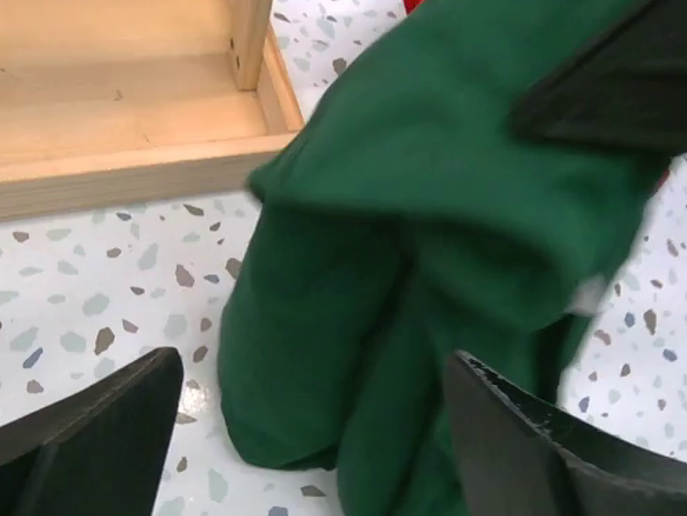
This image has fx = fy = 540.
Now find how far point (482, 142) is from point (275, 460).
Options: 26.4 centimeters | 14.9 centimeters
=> 26.4 centimeters
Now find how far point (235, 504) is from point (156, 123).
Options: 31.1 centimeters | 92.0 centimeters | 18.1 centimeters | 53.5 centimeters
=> 31.1 centimeters
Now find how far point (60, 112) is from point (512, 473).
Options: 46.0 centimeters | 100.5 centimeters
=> 46.0 centimeters
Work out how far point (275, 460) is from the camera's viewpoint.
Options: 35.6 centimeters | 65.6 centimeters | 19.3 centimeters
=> 35.6 centimeters
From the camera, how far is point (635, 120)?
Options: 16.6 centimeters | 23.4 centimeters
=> 16.6 centimeters
